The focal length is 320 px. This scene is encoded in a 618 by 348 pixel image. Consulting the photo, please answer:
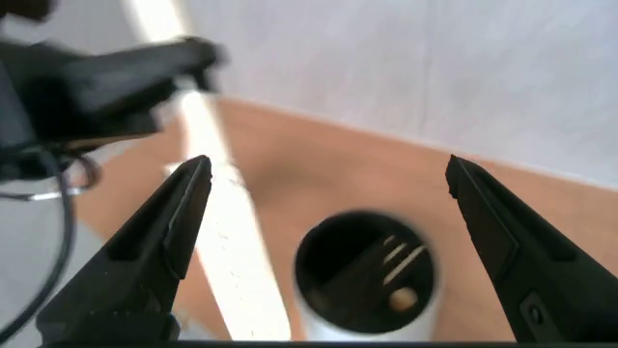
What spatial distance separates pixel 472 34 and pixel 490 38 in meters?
0.030

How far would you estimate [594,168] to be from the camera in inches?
23.16

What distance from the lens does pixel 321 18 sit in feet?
2.396

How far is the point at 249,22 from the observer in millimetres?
870

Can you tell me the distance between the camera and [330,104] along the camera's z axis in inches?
34.77

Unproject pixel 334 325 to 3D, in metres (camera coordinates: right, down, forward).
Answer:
(0.025, 0.141, 0.293)

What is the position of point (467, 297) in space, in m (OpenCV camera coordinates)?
(0.250, 0.193, 0.490)

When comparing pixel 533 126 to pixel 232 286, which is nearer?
pixel 232 286

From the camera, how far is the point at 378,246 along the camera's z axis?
35.5 cm

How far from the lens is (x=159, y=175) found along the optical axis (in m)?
0.897

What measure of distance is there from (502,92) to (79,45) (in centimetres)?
100.2

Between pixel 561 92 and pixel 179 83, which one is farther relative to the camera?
pixel 561 92

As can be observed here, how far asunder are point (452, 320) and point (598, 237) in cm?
30.8

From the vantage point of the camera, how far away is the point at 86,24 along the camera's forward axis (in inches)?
32.35

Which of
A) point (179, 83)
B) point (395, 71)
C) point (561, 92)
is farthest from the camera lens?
point (395, 71)

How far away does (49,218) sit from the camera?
0.871m

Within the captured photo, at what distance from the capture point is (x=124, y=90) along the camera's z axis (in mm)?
172

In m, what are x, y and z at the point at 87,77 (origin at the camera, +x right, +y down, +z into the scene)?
(-0.116, -0.051, 0.166)

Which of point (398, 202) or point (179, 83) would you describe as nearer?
point (179, 83)

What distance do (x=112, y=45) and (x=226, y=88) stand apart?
0.368 metres

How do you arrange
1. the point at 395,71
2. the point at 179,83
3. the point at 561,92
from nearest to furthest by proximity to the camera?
the point at 179,83
the point at 561,92
the point at 395,71

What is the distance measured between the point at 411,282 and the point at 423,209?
353 millimetres

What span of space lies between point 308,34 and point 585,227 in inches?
27.27
